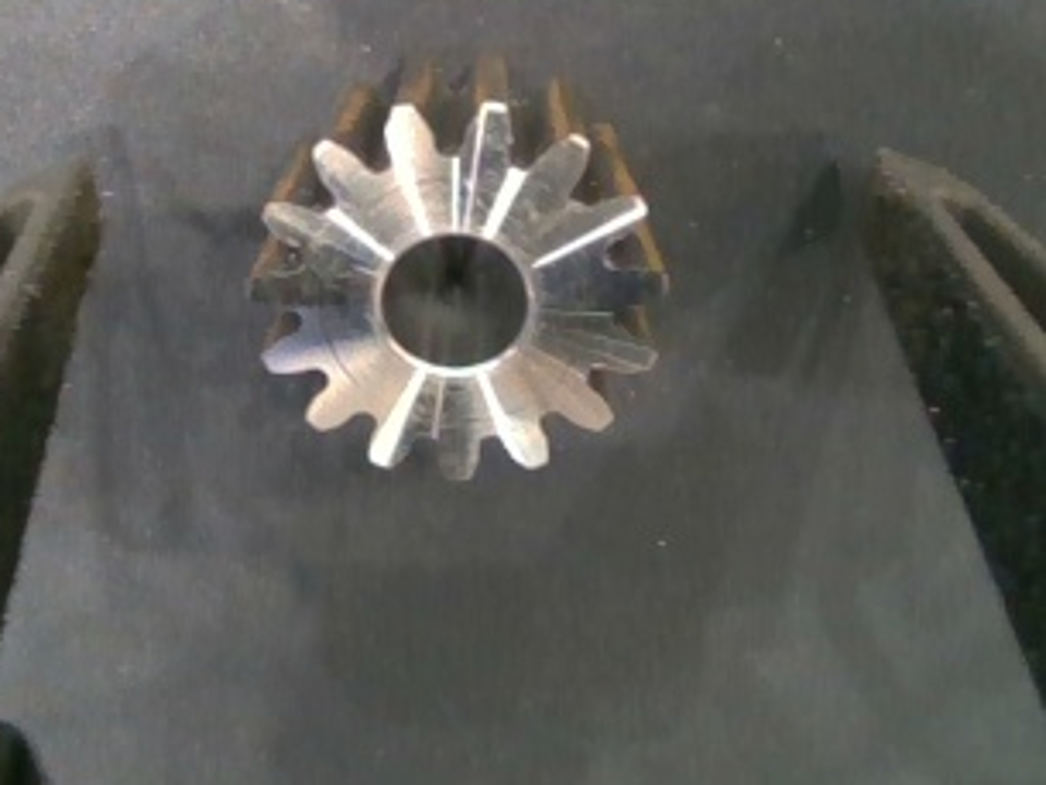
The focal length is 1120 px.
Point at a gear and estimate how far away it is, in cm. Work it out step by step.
Pixel: (516, 286)
Edge pixels: (270, 300), (653, 242)
Apparent size = √((653 − 270)² + (300 − 242)²) = 387 px
Real size ≈ 3.8 cm
Distance from the camera = focal length × real size ÷ apparent size = 1120 × 3.8 ÷ 387 = 11.0 cm
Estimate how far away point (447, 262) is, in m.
0.114
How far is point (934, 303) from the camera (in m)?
0.106
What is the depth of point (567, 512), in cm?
14.9
